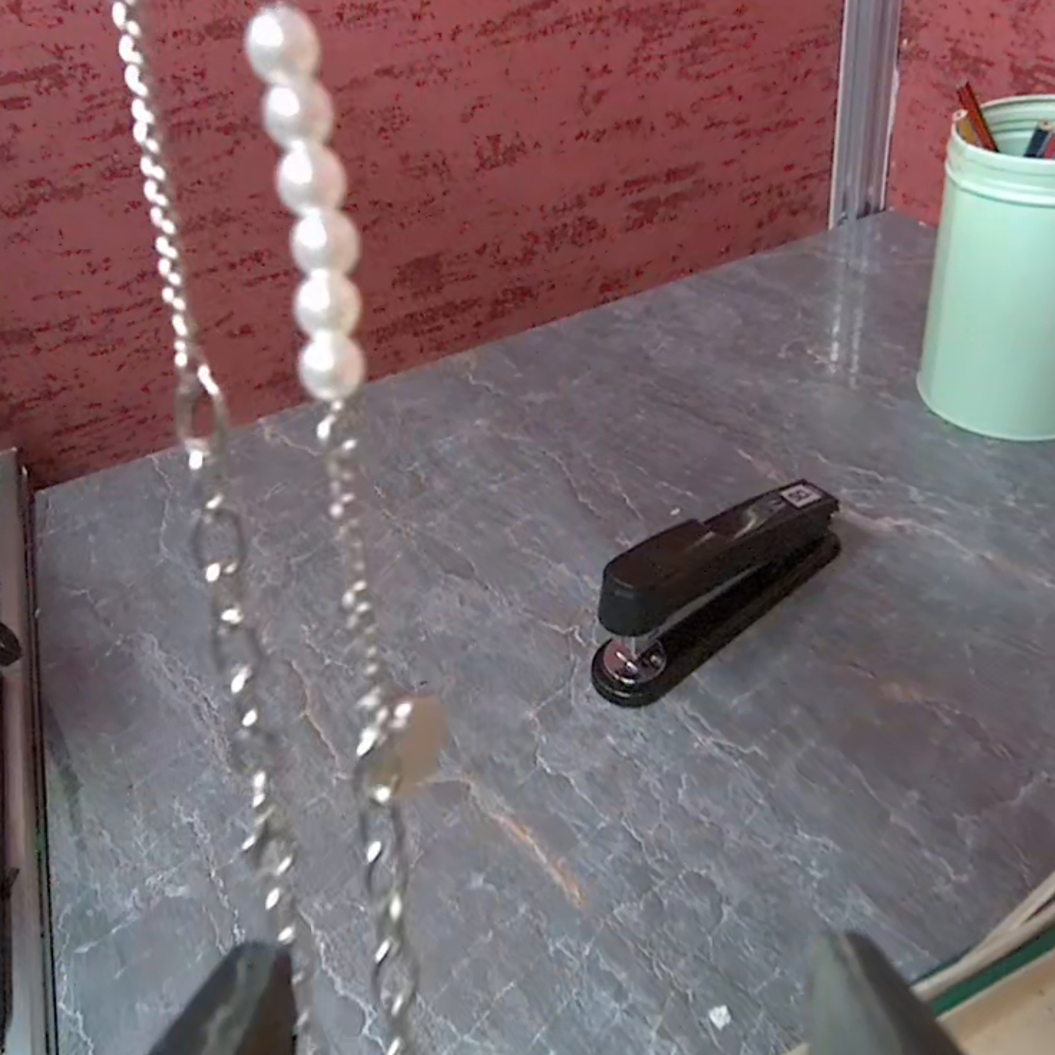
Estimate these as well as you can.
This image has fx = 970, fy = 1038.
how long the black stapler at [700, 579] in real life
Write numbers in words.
Fourteen centimetres.
